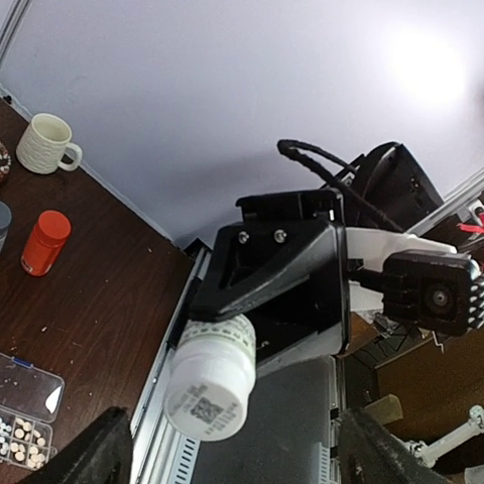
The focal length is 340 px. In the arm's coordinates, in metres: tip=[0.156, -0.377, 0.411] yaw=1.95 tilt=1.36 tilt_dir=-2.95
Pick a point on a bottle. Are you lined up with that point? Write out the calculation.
Bottle: at (52, 229)
Going straight down, the gripper lands at: (236, 427)
Error right in the image ≈ -0.099 m
Error up in the image ≈ 0.312 m
Image right, in the arm's axes = (cos(yaw), sin(yaw)) = (cos(1.95), sin(1.95)) = (-0.370, 0.929)
Image up, in the arm's axes = (-sin(yaw), cos(yaw)) = (-0.929, -0.370)
Move = error right × image right + error up × image up = -0.099 × (-0.370, 0.929) + 0.312 × (-0.929, -0.370) = (-0.253, -0.207) m
Target = tip + move = (0.156, -0.377) + (-0.253, -0.207) = (-0.097, -0.584) m
Length of the move = √((-0.253)² + (-0.207)²) = 0.327 m
Lined up (within 0.02 m)? 0.327 ≥ 0.02, so no
